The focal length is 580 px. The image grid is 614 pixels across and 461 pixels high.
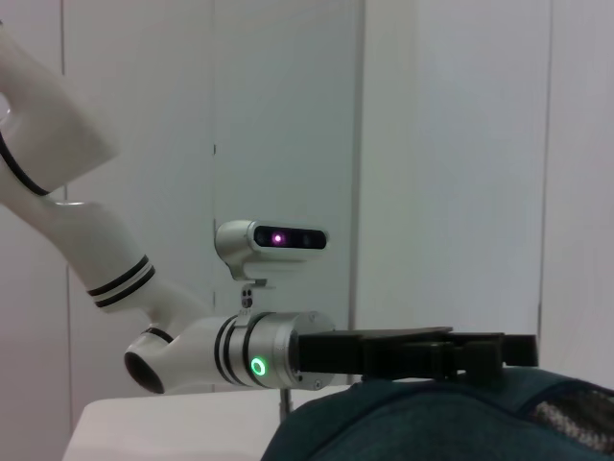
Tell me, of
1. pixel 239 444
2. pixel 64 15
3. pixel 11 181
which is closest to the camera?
pixel 11 181

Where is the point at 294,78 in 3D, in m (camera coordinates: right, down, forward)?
(-0.049, -0.385, 1.447)

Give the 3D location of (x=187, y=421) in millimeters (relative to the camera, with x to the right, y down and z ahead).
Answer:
(-159, 238, 739)

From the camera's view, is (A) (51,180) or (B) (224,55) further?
(B) (224,55)

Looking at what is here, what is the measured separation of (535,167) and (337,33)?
82.9 centimetres

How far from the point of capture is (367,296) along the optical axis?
1388 mm

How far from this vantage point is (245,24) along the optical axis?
4.640 feet

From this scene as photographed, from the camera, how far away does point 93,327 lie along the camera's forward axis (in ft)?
5.070

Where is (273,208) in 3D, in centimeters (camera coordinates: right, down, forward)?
(-10.2, -6.2, 148.7)

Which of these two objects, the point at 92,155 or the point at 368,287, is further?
the point at 368,287

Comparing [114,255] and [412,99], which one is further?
[412,99]

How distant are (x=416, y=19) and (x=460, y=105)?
0.254 m

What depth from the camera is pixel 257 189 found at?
4.838 ft

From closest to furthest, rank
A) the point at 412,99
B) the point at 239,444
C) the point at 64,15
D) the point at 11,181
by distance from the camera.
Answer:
the point at 11,181 → the point at 239,444 → the point at 412,99 → the point at 64,15

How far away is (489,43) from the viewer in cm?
86.0

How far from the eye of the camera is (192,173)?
1.450m

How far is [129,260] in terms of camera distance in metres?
0.496

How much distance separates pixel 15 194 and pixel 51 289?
3.894ft

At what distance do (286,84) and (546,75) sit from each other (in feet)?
2.673

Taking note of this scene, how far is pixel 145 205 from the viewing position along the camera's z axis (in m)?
1.451

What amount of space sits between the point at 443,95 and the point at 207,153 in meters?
0.660

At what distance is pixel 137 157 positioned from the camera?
143.0 cm

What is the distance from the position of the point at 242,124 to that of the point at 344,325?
58.8 cm
